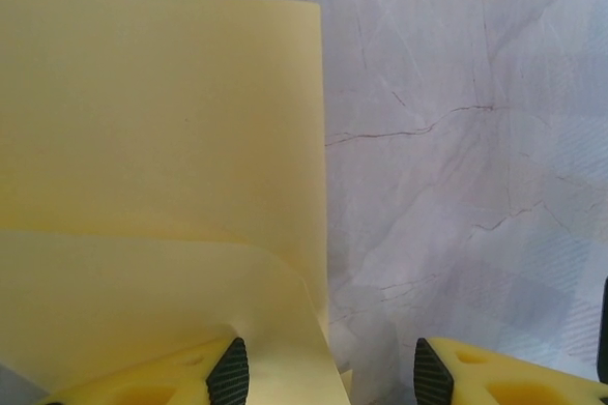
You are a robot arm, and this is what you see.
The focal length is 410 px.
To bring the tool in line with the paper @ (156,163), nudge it left.
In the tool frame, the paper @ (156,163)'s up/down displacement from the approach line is 4.8 centimeters up.
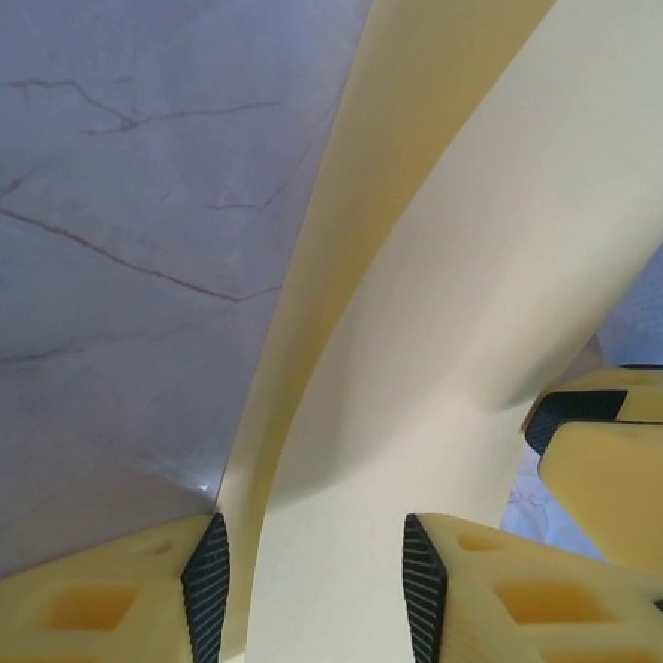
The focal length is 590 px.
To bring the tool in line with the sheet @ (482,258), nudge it right.
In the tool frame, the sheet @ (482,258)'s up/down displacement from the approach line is 3.8 centimeters up.
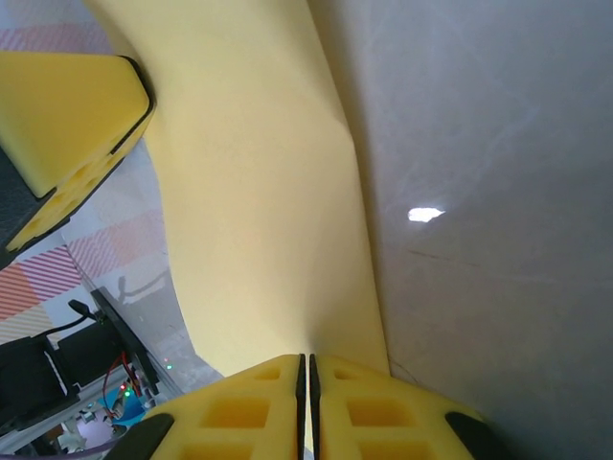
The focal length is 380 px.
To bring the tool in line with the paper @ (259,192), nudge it left.
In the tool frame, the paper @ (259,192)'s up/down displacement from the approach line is 4.1 centimeters up.
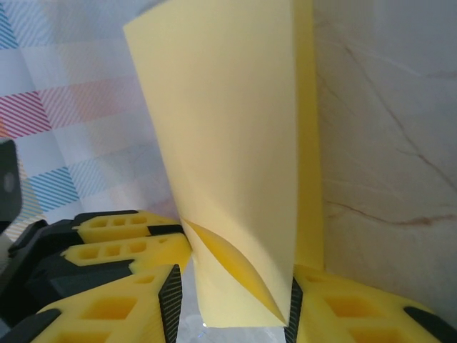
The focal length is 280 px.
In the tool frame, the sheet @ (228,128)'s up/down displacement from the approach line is 4.2 centimeters up.
